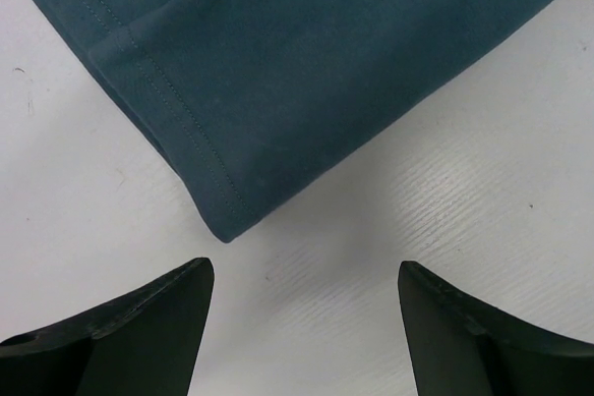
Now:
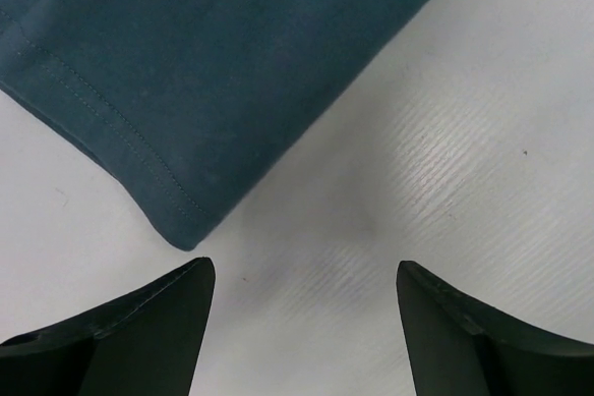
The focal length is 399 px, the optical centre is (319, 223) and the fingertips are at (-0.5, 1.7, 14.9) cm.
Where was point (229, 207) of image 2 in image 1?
[270, 209]
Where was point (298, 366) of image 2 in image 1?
[300, 369]
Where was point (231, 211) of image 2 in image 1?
[270, 214]
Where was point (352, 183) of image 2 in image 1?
[378, 208]
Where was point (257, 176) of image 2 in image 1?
[301, 186]
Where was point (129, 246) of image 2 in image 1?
[168, 231]
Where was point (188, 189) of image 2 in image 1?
[239, 188]
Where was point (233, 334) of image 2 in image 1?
[246, 329]
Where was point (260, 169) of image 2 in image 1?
[305, 181]
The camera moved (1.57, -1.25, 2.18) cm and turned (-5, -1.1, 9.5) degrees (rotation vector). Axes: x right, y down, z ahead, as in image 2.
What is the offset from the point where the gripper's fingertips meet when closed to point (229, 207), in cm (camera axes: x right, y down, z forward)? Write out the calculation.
Same point in image 1: (270, 209)
Lens distortion: small
With the camera's turn undone = (270, 209) rotated by (5, 1.1, -9.5) degrees = (273, 182)
Disparity in x = 273 − 229 = 44 px
Pixels from centre = 273 − 319 = -46 px
Depth = (focal length × move right − pixels from centre × move ahead) / disparity = (399 × 1.57 − (-46) × 2.18) / 44 = (626.43 − (-100.28)) / 44 = 726.71 / 44 = 16.5 cm
Right of the camera = (x − centre x) × depth / focal length = (229 − 319) × 16.5 / 399 = -3.7 cm
Down from the camera = (y − centre y) × depth / focal length = (207 − 223) × 16.5 / 399 = -0.7 cm
From the fingertips = (right, down, depth) − fingertips = (-3.7, -0.7, 16.5) − (-0.5, 1.7, 14.9) = (-3.2, -2.4, 1.6) cm
Between the fingers? no
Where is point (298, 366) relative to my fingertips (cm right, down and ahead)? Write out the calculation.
Same point in image 1: (300, 369)
Lens distortion: small
With the camera's turn undone = (300, 369) rotated by (5, 1.1, -9.5) degrees = (329, 331)
Disparity in y = 331 − 366 = -35 px
Pixels from centre = 331 − 223 = 108 px
Depth = (focal length × move down − pixels from centre × move ahead) / disparity = (399 × (-1.25) − 108 × 2.18) / (-35) = (-498.75 − 235.44) / (-35) = -734.19 / (-35) = 21.0 cm
Right of the camera = (x − centre x) × depth / focal length = (298 − 319) × 21.0 / 399 = -1.1 cm
Down from the camera = (y − centre y) × depth / focal length = (366 − 223) × 21.0 / 399 = 7.5 cm
From the fingertips = (right, down, depth) − fingertips = (-1.1, 7.5, 21.0) − (-0.5, 1.7, 14.9) = (-0.6, 5.8, 6.1) cm
Between the fingers? no
